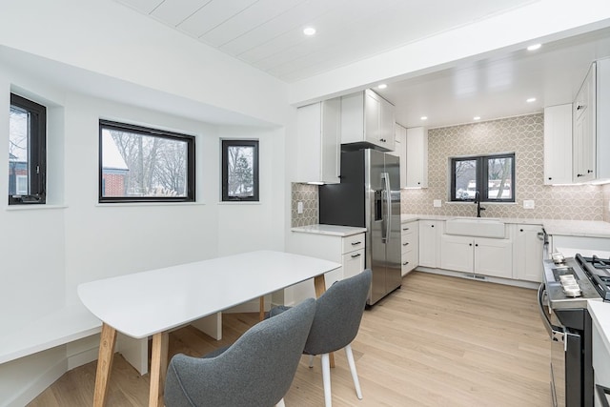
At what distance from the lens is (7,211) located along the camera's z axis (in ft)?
5.71

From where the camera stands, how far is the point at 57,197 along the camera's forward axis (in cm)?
217

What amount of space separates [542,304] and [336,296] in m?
1.03

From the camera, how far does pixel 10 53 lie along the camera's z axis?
1601 mm

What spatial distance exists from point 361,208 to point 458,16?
1868 mm

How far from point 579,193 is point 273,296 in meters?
4.18

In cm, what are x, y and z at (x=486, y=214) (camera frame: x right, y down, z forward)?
(278, 18, 463)

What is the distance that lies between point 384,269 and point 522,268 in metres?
1.97

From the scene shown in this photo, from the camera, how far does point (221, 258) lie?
2354mm

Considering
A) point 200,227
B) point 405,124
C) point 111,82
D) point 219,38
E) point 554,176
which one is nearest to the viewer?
point 111,82

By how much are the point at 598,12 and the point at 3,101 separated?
11.2 ft

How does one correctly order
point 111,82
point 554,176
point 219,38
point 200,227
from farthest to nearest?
point 554,176, point 200,227, point 219,38, point 111,82

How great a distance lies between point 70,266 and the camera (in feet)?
7.21

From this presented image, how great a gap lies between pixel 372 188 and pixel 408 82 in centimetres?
115

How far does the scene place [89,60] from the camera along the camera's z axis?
1821 mm

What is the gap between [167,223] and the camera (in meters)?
2.85

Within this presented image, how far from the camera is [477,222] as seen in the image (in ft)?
13.9

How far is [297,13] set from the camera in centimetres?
204

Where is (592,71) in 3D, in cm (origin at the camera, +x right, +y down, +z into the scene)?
(258, -119, 272)

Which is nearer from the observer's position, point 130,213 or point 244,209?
point 130,213

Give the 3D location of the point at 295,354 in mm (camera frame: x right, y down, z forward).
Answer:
(-37, 622, 1250)

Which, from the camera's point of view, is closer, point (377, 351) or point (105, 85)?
point (105, 85)

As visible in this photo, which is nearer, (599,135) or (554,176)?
(599,135)
